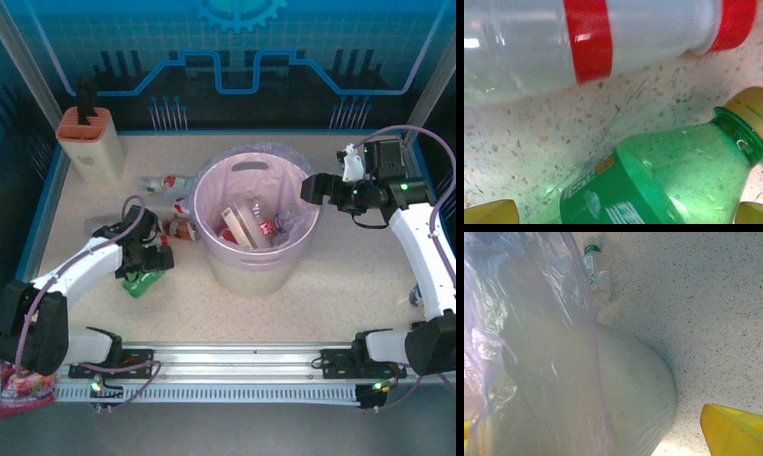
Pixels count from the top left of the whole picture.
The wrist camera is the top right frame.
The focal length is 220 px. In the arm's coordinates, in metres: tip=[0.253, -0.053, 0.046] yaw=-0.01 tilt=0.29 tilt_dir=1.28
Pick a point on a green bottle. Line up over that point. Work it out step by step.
Green bottle: pixel (668, 189)
Where the gripper would land: (625, 213)
Offset right in the image: about 0.013 m
Offset up in the image: about 0.019 m
Image right, in the arm's axes = (cos(yaw), sin(yaw)) = (cos(-0.01), sin(-0.01)) = (1.000, -0.010)
Image up, in the arm's axes = (-sin(yaw), cos(yaw)) = (0.010, 1.000)
Move = offset right * image right + offset up * image up = 0.013 * (1.000, -0.010) + 0.019 * (0.010, 1.000) = (0.013, 0.019) m
Goal = tip + move = (0.253, -0.053) + (0.013, 0.019) = (0.266, -0.034) m
Length of the move = sqrt(0.013^2 + 0.019^2) = 0.023 m
Lined up before moving (within 0.02 m)? 0.023 >= 0.02, so no
